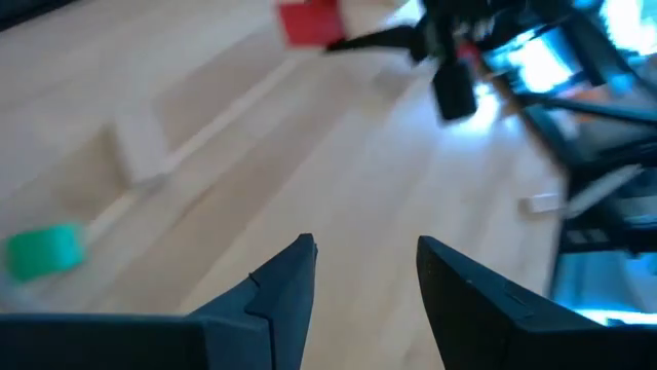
<question>Which half of the picture would contain the green block near x=44, y=251, right or left, after a flip that keeps the left and right edges where they are? Return JSON.</question>
<answer>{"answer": "left"}</answer>
<question>If a hand at the photo's centre reaches for the green block near x=44, y=251, does it go right or left? Return JSON.</question>
<answer>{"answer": "left"}</answer>
<question>A horizontal line sweeps down the photo from the top edge. Which of the green block near x=44, y=251 or the red block near x=311, y=20 does it touch first? Return JSON.</question>
<answer>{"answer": "the red block"}</answer>
<question>In image coordinates where y increases downward, which object has the smaller y value: the red block near x=311, y=20 or the green block near x=44, y=251? Return JSON.</question>
<answer>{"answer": "the red block"}</answer>
